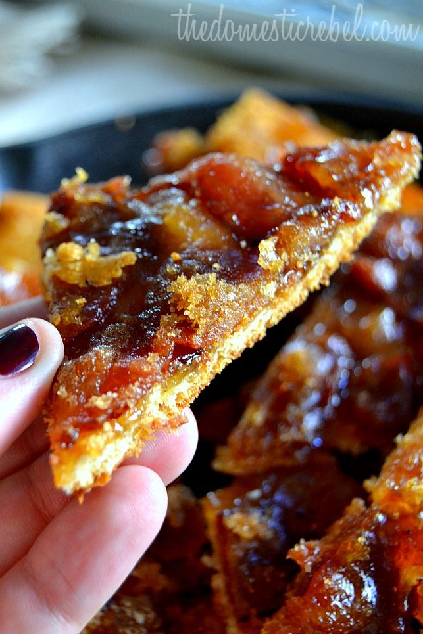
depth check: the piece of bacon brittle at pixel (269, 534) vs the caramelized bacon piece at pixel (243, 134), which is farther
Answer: the caramelized bacon piece
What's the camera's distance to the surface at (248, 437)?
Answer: 21.8 cm
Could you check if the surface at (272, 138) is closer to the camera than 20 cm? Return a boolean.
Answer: false
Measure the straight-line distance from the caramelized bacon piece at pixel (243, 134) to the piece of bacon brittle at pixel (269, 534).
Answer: 14.4 cm
